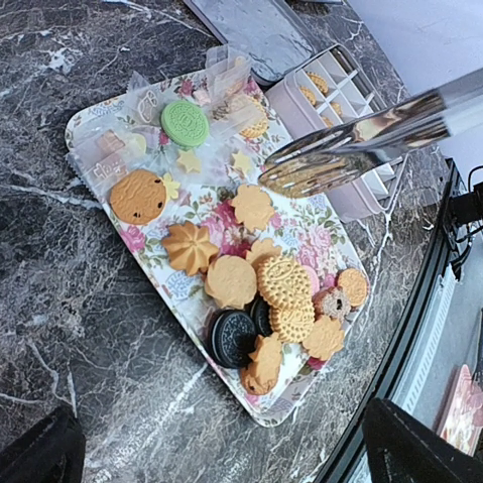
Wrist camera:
Which way should the tan cookie at [137, 199] slide to reach the nearer side edge of the photo, left or right?
left
Going from the top of the image toward the bottom, which do you get to later: the tan cookie at [137, 199] or the green round cookie at [184, 123]?
the tan cookie
To approach the tan cookie at [137, 199] from its side facing toward the gripper, should you come in from the right or left, in the camera's view?
right
